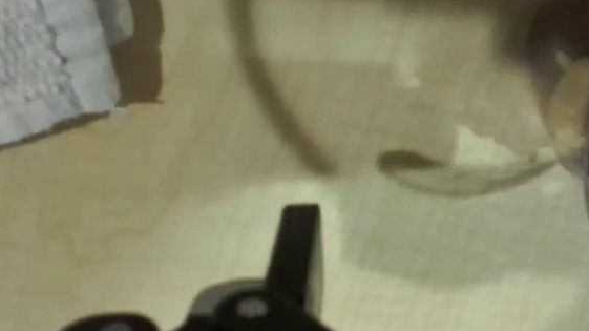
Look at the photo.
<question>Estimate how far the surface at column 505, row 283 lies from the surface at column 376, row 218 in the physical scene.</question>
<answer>5.1 centimetres</answer>
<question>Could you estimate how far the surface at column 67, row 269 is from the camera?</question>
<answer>21.6 centimetres</answer>
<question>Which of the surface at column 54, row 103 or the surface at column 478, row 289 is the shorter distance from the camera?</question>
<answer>the surface at column 54, row 103</answer>
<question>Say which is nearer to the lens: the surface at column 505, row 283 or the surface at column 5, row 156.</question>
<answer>the surface at column 5, row 156</answer>
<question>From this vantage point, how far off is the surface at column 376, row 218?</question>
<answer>22.3 centimetres</answer>
